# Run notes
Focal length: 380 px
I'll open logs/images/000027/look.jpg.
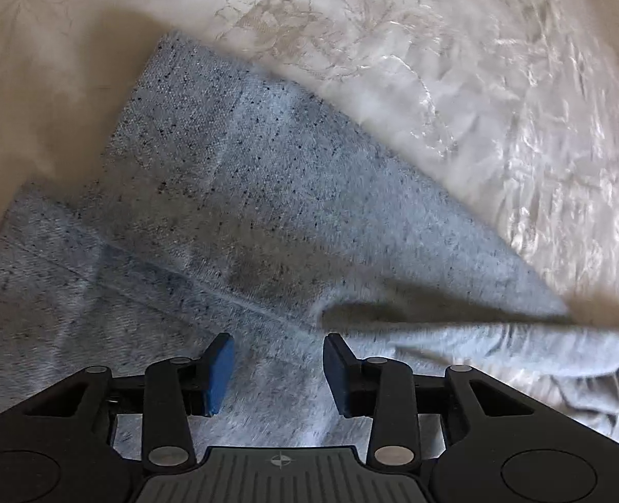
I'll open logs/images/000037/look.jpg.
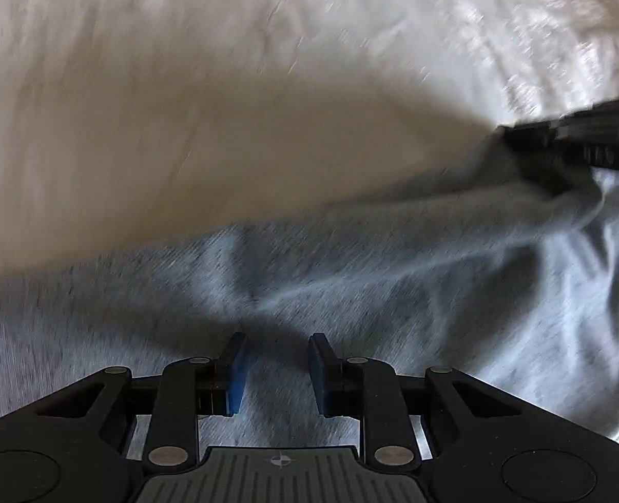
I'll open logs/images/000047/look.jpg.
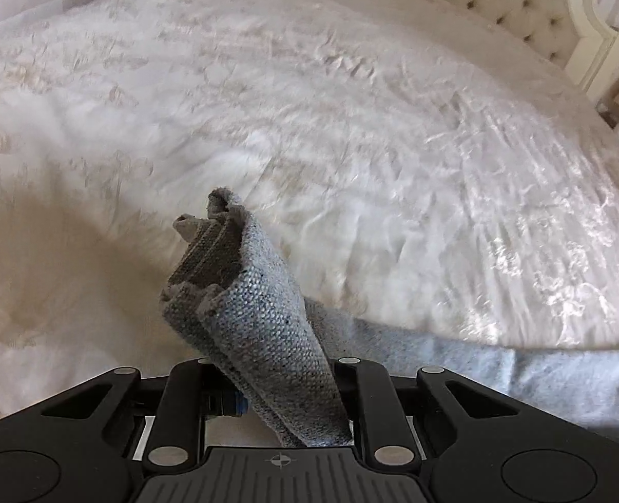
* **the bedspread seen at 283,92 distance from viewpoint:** 44.7 cm
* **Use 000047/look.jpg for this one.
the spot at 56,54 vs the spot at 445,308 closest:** The spot at 445,308
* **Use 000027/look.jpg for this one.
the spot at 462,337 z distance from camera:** 20.6 cm
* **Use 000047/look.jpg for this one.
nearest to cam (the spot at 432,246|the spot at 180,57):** The spot at 432,246
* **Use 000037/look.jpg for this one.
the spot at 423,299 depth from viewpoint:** 16.2 cm
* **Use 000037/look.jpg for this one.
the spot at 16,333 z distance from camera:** 12.0 cm
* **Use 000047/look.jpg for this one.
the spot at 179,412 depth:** 7.5 cm
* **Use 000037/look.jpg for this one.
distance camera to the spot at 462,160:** 20.6 cm
